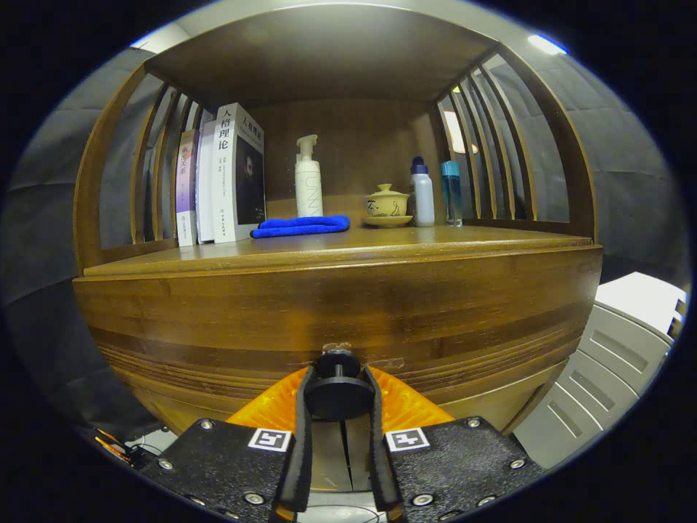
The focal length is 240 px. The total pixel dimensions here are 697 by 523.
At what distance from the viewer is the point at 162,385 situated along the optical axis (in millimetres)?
139

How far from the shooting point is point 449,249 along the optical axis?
13.5 cm

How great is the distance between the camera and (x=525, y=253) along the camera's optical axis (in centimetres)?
13.5

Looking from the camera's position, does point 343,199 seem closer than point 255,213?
No

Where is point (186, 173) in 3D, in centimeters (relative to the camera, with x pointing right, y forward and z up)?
(-26.1, 29.6, 17.0)

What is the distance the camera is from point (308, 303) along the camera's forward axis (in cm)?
13.4

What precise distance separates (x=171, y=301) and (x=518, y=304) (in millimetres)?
250

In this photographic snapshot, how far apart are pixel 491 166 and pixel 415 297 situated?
1.125ft

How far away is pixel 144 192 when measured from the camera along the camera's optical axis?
0.234 meters

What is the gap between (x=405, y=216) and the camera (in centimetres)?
37.4

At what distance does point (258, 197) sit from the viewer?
409 millimetres

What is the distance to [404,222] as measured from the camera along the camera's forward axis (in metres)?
0.382

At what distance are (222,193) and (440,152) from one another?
0.457 metres

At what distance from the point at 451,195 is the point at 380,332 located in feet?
1.176

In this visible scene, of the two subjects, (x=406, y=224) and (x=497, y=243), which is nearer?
(x=497, y=243)

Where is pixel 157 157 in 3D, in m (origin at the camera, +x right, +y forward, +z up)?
(-0.292, 0.241, 0.190)
